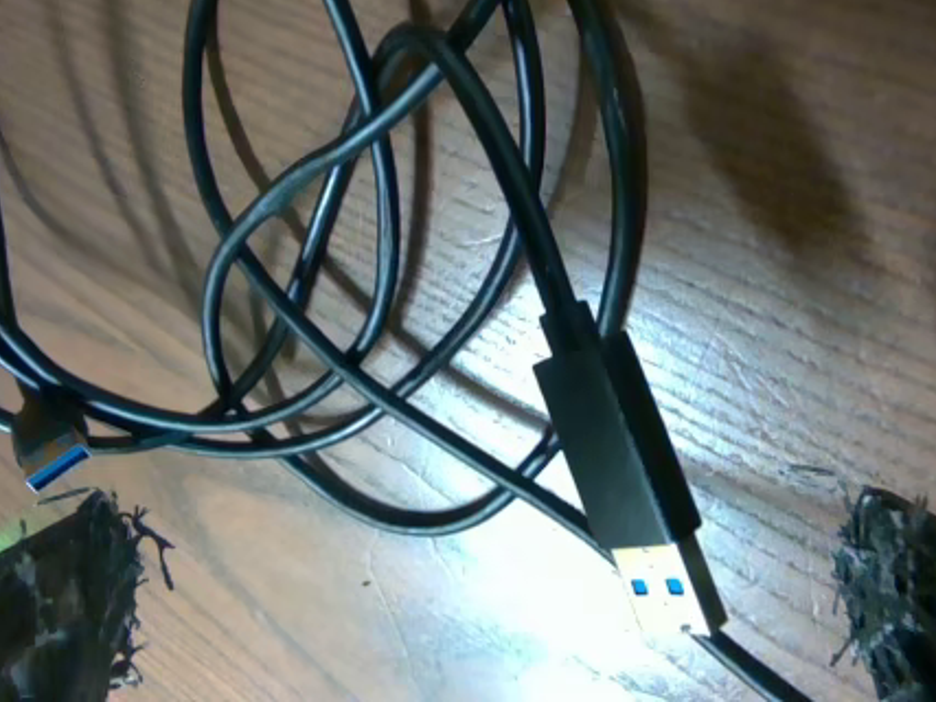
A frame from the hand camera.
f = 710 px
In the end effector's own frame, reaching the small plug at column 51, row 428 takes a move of 9.6 centimeters to the left, 2.1 centimeters down and 6.2 centimeters forward.
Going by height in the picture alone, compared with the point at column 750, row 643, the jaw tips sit higher.
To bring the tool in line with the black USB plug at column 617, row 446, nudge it right.
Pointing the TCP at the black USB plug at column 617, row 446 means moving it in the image up.
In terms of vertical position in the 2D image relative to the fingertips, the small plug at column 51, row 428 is further up.
